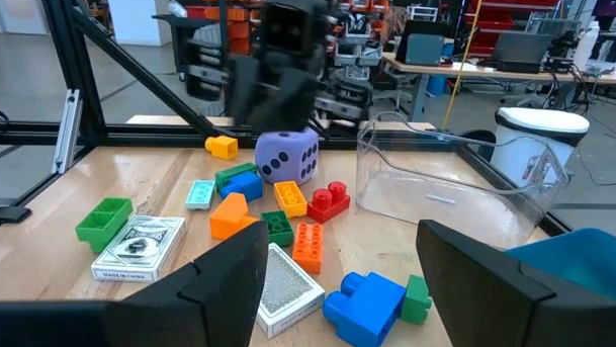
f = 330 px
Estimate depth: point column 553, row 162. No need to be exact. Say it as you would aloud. forty-two centimetres
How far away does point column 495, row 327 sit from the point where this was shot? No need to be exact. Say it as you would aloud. seven centimetres
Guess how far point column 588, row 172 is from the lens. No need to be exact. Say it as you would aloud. two hundred fifty-eight centimetres
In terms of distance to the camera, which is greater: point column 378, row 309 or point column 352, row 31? point column 352, row 31
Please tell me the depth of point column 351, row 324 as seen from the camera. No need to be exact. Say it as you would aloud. twenty-eight centimetres
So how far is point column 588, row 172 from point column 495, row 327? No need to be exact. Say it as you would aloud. three hundred thirty-four centimetres
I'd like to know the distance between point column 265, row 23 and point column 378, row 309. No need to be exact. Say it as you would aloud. twenty-eight centimetres
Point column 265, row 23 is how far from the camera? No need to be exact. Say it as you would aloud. thirty centimetres
